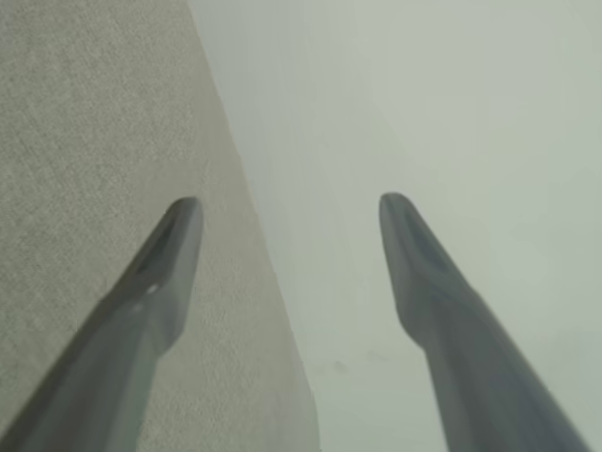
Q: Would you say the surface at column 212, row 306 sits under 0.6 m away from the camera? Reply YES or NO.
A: YES
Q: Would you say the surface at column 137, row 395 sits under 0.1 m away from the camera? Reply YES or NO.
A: YES
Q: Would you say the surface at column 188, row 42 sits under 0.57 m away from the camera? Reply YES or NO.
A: YES
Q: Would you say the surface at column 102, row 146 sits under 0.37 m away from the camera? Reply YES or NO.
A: YES
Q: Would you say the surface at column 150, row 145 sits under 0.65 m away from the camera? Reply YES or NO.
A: YES
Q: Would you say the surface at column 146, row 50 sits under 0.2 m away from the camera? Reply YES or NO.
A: NO
